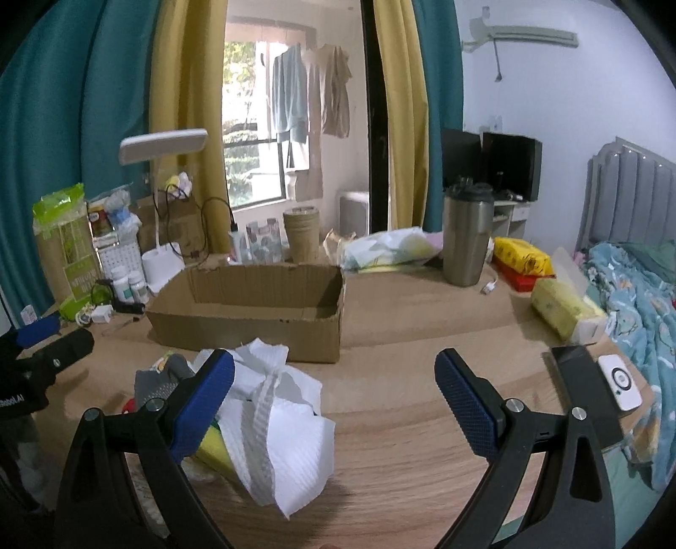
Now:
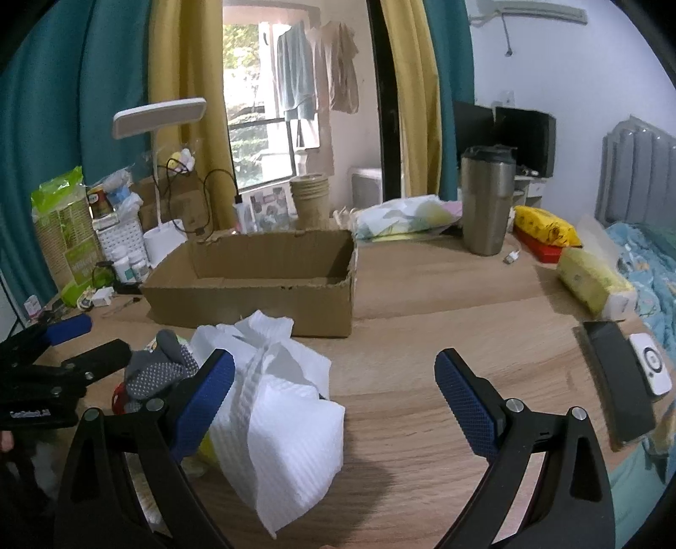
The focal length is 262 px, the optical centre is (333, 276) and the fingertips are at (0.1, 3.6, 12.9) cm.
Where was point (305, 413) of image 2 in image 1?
[303, 426]
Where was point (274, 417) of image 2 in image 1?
[279, 430]
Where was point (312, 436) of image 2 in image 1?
[310, 445]
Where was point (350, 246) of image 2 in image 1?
[339, 281]
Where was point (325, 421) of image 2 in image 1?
[320, 433]
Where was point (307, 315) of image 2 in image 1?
[300, 343]
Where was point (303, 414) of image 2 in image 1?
[302, 428]
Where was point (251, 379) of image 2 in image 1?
[264, 400]
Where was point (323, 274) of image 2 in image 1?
[313, 304]
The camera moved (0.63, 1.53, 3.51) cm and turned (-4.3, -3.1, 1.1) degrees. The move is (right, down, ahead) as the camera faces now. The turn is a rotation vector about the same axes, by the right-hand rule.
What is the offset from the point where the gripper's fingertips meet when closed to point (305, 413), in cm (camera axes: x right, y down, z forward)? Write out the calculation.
Same point in image 1: (303, 426)
Lens distortion: large, but it has little effect on this depth
With the camera's turn undone = (303, 426) rotated by (4.3, 3.1, -1.1) degrees = (321, 401)
Shift in x = 321 - 305 = 16 px
Pixels from centre = 321 - 333 = -12 px
Depth = (focal length * move right - pixels from centre * move ahead) / shift = (262 * 0.63 - (-12) * 3.51) / 16 = (165.06 - (-42.12)) / 16 = 207.18 / 16 = 12.9 cm
Right of the camera: about -1.6 cm
Down from the camera: about 7.5 cm
From the fingertips = (right, down, depth) - fingertips = (-1.6, 7.5, 12.9) - (0.1, 3.6, 12.9) = (-1.7, 3.9, 0.0) cm
Between the fingers? no
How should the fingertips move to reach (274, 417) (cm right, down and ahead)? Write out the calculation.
Same point in image 1: (279, 430)
Lens distortion: large, but it has little effect on this depth
With the camera's turn undone = (279, 430) rotated by (4.3, 3.1, -1.1) degrees = (298, 404)
Shift in x = 298 - 274 = 24 px
Pixels from centre = 298 - 333 = -35 px
Depth = (focal length * move right - pixels from centre * move ahead) / shift = (262 * 0.63 - (-35) * 3.51) / 24 = (165.06 - (-122.85)) / 24 = 287.91 / 24 = 12.0 cm
Right of the camera: about -3.1 cm
Down from the camera: about 7.4 cm
From the fingertips = (right, down, depth) - fingertips = (-3.1, 7.4, 12.0) - (0.1, 3.6, 12.9) = (-3.2, 3.8, -0.9) cm
Between the fingers? no
